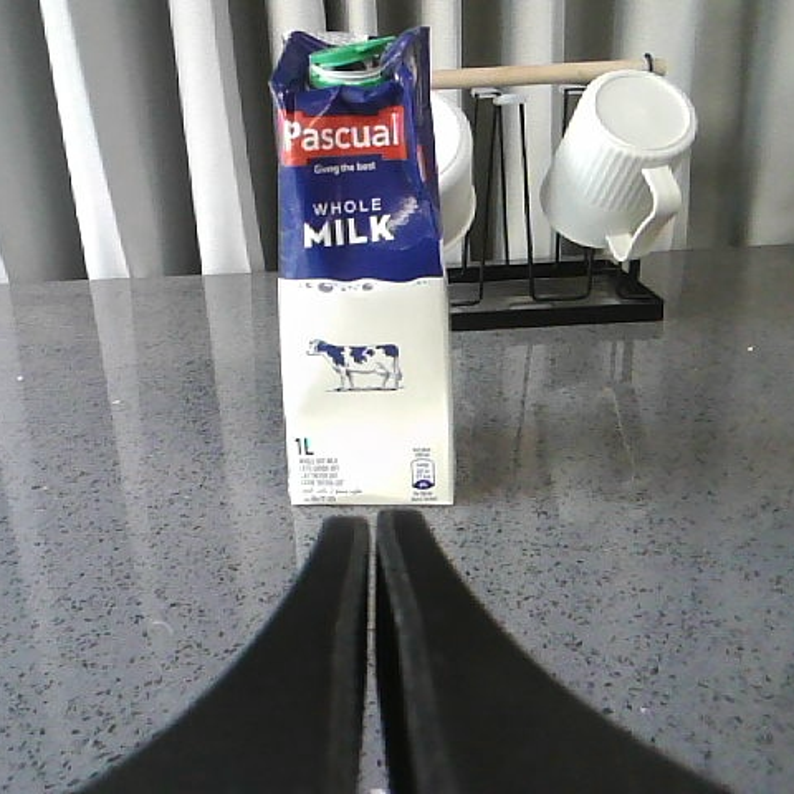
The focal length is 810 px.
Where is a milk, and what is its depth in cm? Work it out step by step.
Position in the image: (361, 273)
Opposite edges: (353, 42), (370, 504)
Size in the image = sqrt((370 - 353)**2 + (504 - 42)**2) = 462 px
Physical size ~ 19.0 cm
Distance = focal length * physical size / size in the image = 810 * 19.0 / 462 = 33.3 cm
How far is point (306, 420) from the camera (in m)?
0.346
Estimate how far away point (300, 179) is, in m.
0.302
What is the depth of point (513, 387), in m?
0.482
